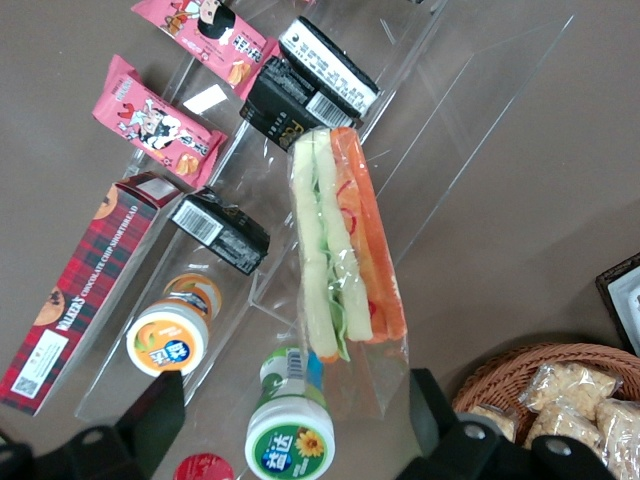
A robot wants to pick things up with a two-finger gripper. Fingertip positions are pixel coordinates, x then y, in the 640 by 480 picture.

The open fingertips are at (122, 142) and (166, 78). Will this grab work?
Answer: Yes

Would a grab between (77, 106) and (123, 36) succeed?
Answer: No

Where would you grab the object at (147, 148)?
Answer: [[144, 155], [184, 95]]

